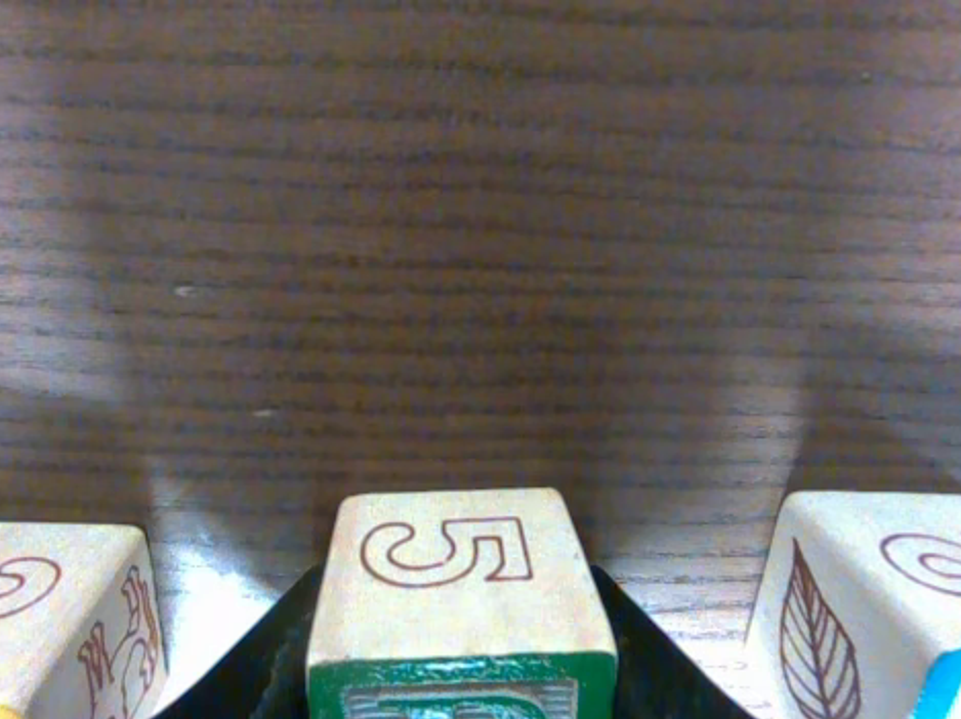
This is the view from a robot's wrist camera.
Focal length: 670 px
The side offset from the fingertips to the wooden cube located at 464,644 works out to 0.3 centimetres to the right.
